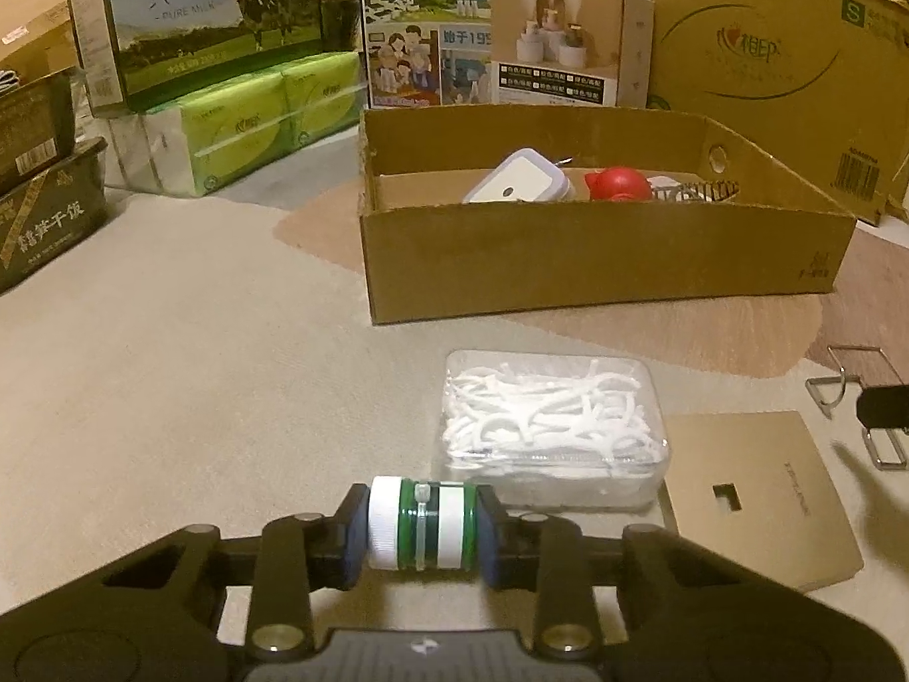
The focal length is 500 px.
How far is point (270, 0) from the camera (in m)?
0.413
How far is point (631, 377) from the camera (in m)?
0.178
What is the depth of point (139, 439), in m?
0.201
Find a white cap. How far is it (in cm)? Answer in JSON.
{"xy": [383, 512], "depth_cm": 13.3}
